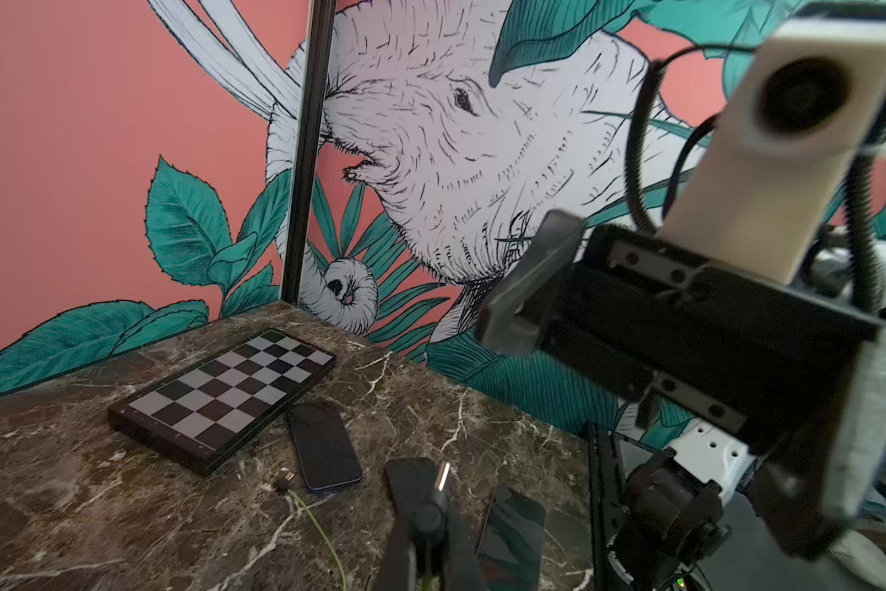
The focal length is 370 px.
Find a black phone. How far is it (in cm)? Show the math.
Pixel: (329, 464)
Opposite edges: (297, 453), (348, 436)
Apparent size = √((348 - 297)² + (453 - 436)²) = 54 px
Physical size ≈ 6.9 cm
Distance = focal length · physical size / apparent size = 370 · 6.9 / 54 = 47.3 cm
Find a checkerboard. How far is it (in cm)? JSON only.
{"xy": [201, 411], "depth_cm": 46.2}
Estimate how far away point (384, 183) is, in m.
0.78
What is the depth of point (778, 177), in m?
0.13
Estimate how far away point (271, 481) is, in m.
0.44
